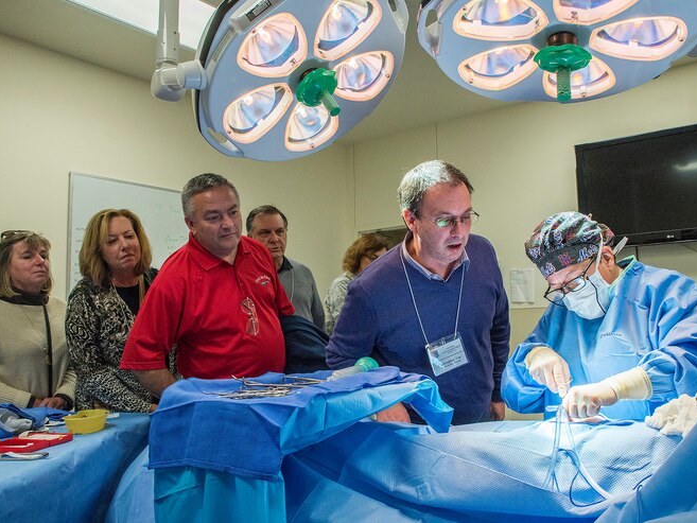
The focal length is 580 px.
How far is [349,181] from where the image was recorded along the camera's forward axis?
18.5 feet

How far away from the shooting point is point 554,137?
441cm

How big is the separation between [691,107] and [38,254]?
159 inches

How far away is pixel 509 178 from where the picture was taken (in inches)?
182

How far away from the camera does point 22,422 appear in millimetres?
1610

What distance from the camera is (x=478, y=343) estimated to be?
1797mm

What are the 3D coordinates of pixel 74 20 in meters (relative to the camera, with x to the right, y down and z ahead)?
(-1.50, -1.32, 3.18)

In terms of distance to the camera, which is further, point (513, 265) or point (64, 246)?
point (513, 265)

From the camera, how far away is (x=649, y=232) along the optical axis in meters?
3.87

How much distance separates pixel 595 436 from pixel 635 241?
129 inches

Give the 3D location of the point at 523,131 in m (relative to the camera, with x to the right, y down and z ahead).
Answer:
(1.39, -1.04, 4.57)

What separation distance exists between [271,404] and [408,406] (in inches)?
28.4

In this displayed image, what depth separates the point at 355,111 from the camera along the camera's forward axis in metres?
1.11

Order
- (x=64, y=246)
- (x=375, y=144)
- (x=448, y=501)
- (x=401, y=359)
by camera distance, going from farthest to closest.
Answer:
(x=375, y=144)
(x=64, y=246)
(x=401, y=359)
(x=448, y=501)

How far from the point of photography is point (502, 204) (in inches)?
183

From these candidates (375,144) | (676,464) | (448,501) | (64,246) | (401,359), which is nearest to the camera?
(676,464)

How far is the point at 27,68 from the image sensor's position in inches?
134

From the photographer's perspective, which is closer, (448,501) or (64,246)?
(448,501)

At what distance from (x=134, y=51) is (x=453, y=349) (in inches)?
115

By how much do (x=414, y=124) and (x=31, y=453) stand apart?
4.28 meters

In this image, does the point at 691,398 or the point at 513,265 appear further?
the point at 513,265

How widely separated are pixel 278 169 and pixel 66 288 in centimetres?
202

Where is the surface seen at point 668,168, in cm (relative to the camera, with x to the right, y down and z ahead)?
(214, -62, 384)
